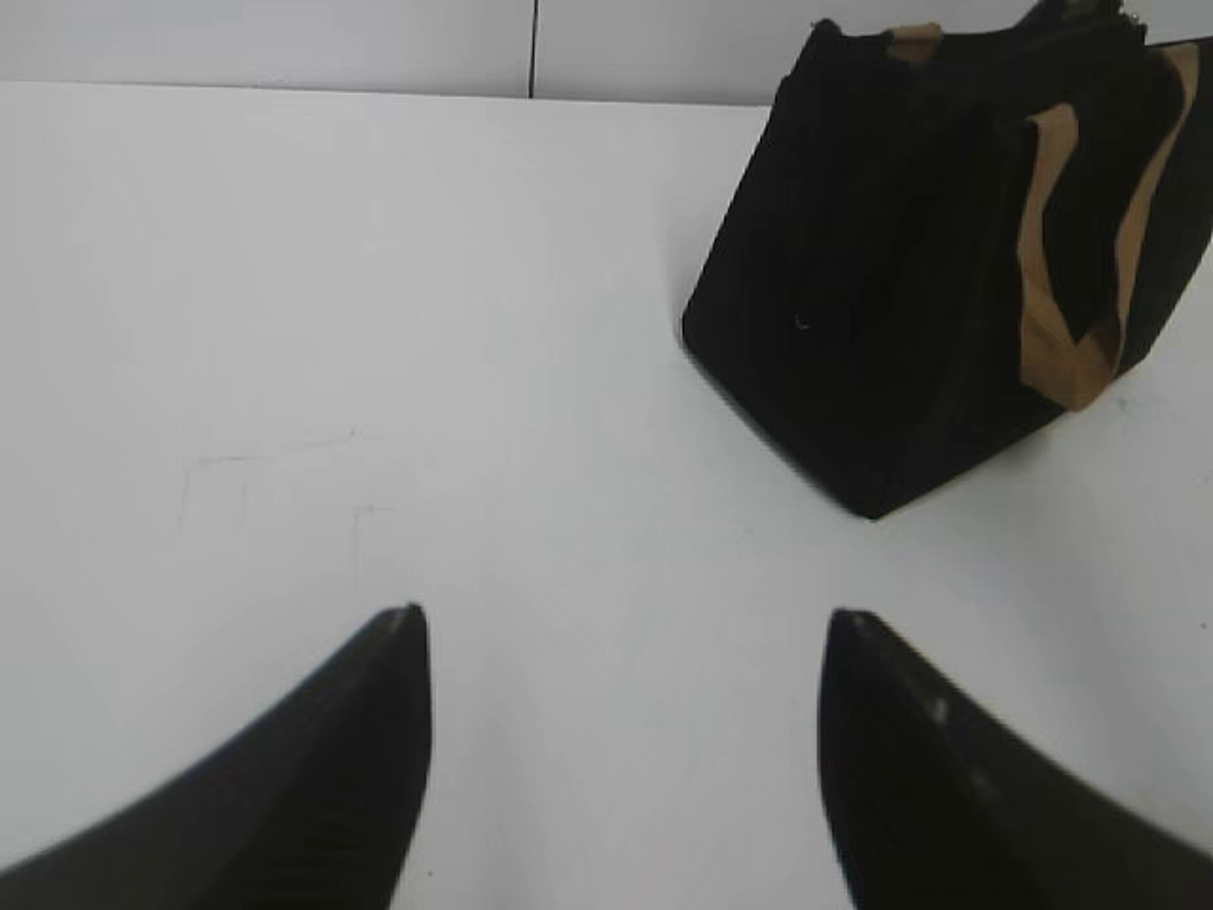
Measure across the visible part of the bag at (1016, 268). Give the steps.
True size ≈ 21.1 cm
Opposite edges: (752, 157), (1161, 329)
Size in the image = √((1161 - 752)² + (329 - 157)²) = 444 px
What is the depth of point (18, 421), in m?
0.438
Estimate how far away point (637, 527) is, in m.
0.420
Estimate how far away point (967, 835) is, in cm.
7.6
